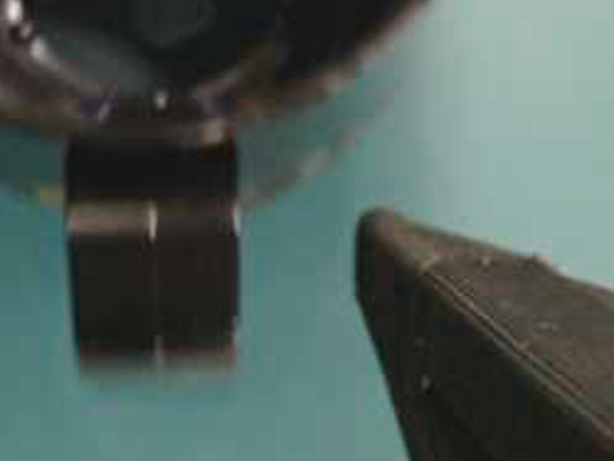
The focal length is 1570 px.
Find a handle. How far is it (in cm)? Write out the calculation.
Position in the image: (151, 274)
Endpoints: (151, 144), (151, 363)
Span in the image = 363 - 144 = 219 px
True span ≈ 2.1 cm
Depth = focal length × true span / span in the image = 1570 × 2.1 / 219 = 15.1 cm
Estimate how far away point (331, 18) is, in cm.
19.3
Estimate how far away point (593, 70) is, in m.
0.213
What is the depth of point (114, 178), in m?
0.149
